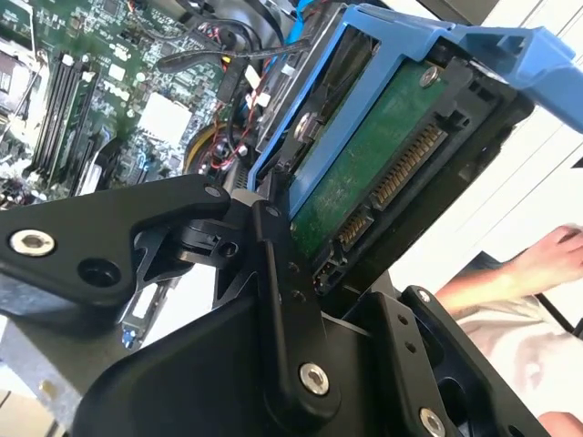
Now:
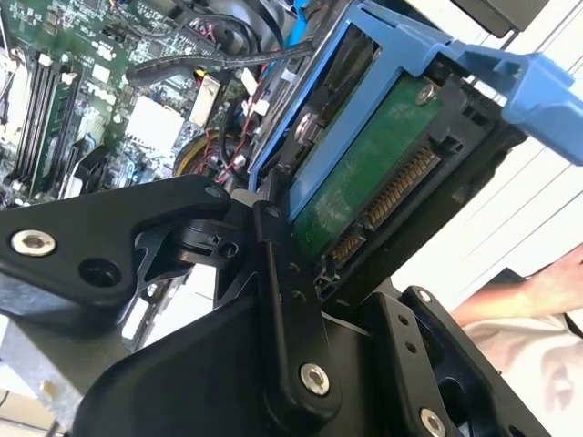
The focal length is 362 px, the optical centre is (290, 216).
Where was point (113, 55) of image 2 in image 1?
[128, 55]
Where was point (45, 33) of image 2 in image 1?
[67, 36]
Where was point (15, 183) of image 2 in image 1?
[33, 175]
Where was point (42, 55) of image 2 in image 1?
[65, 55]
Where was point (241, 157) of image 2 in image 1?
[244, 148]
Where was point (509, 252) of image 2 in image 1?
[486, 234]
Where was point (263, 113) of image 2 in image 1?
[265, 104]
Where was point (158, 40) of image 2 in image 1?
[169, 42]
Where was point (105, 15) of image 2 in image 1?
[122, 21]
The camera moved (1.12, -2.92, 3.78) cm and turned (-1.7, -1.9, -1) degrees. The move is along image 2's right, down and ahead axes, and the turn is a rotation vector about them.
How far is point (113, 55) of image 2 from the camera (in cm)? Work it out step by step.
Match in image 1: (128, 55)
Lens distortion: small
With the camera's turn undone = (128, 55) rotated by (1.7, 1.9, 1) degrees = (143, 42)
Parallax in x = 143 - 113 = 30 px
Pixels from centre = 143 - 290 = -147 px
Depth = (focal length · move right - pixels from centre · move ahead) / parallax = (362 · 1.12 - (-147) · 3.78) / 30 = (405.44 - (-555.66)) / 30 = 961.1 / 30 = 32.0 cm
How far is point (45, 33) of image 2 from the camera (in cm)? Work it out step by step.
Match in image 1: (67, 36)
Lens distortion: small
With the camera's turn undone = (67, 36) rotated by (1.7, 1.9, 1) degrees = (83, 22)
Parallax in x = 83 - 45 = 38 px
Pixels from centre = 83 - 290 = -207 px
Depth = (focal length · move right - pixels from centre · move ahead) / parallax = (362 · 1.12 - (-207) · 3.78) / 38 = (405.44 - (-782.46)) / 38 = 1187.9 / 38 = 31.3 cm
